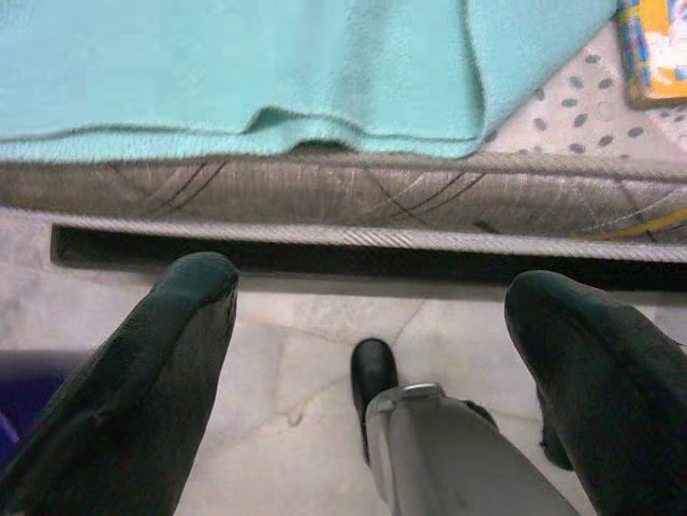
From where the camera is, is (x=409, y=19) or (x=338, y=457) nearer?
(x=409, y=19)

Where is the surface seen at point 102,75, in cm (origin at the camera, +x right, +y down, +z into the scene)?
(-13.6, -10.2, 23.7)

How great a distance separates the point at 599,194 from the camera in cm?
25.2

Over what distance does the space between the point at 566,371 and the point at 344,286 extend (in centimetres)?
58.8

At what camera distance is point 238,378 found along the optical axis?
66.4 cm

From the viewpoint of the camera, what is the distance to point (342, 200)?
267 mm

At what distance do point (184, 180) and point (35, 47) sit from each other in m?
0.105

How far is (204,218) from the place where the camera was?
29.4 cm

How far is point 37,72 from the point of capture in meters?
0.237

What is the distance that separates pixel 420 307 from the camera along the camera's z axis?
0.668 metres

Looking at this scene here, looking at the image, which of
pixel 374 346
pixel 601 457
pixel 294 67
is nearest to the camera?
pixel 601 457

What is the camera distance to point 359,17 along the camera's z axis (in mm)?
237

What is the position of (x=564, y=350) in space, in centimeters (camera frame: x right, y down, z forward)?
(4.0, 1.7, 8.0)

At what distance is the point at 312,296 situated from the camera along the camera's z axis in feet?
2.187

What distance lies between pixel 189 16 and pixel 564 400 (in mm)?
260

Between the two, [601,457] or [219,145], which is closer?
[601,457]

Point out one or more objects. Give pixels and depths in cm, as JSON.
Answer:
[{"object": "floor", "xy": [302, 355], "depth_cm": 66.5}]

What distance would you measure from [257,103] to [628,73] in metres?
0.213
